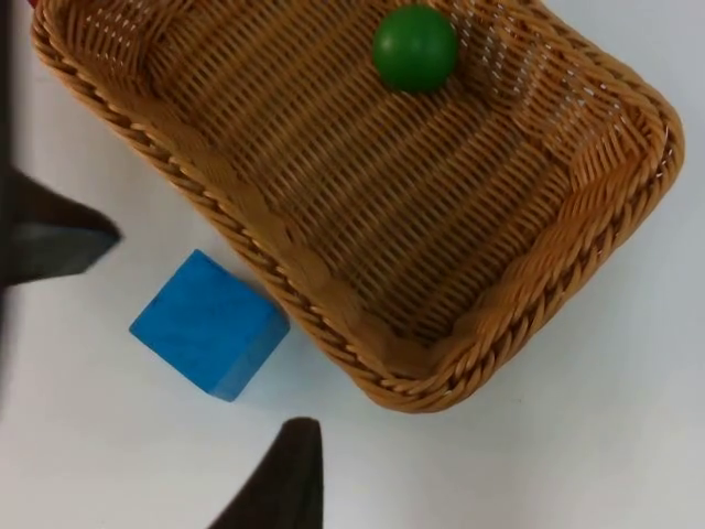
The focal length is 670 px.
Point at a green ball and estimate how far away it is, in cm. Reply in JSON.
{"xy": [415, 46], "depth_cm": 34.1}
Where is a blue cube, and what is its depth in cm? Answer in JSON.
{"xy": [210, 322], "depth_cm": 30.6}
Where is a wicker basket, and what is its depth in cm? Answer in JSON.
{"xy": [332, 320], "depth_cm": 28.9}
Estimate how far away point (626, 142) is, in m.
0.319
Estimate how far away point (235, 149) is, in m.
0.365
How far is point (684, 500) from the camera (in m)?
0.321
